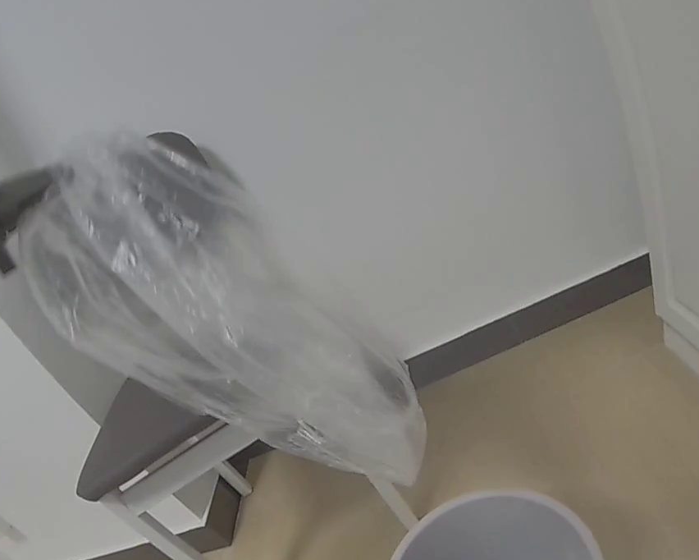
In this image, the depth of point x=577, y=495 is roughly 57.3 cm.
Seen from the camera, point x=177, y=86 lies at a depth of 76.2 cm.
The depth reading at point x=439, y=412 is 91.3 cm.
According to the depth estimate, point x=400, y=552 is 40.0 cm from the camera.
